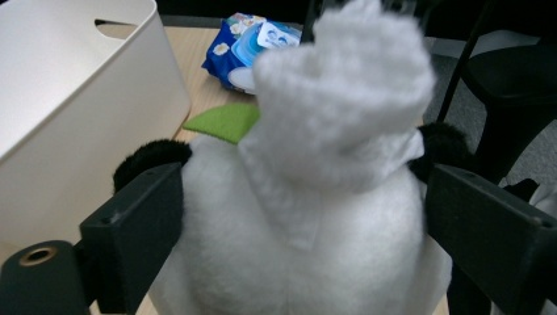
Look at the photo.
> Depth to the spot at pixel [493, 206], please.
It's 6.2 cm away.
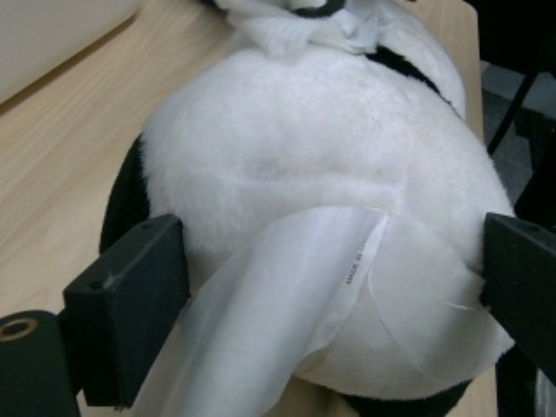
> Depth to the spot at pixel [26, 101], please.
It's 26.9 cm away.
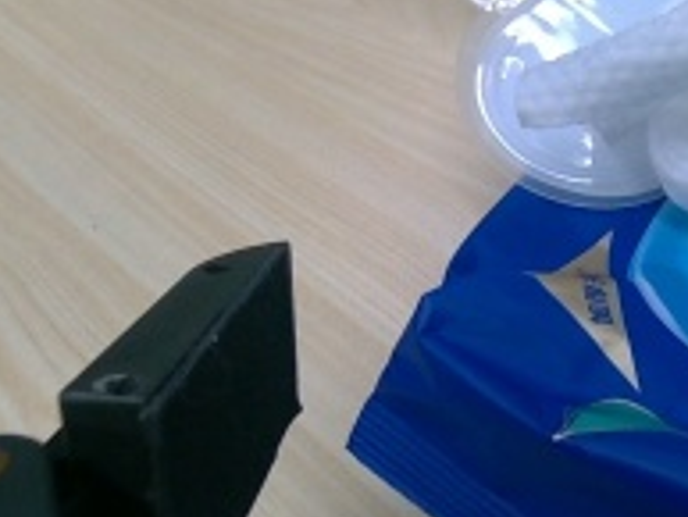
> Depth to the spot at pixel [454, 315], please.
It's 13.4 cm away.
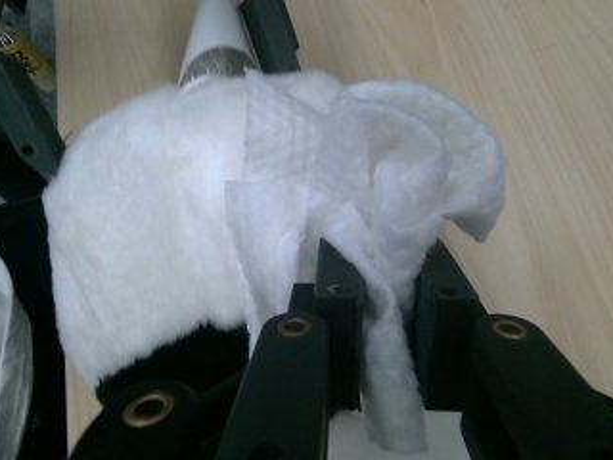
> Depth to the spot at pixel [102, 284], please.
It's 13.6 cm away.
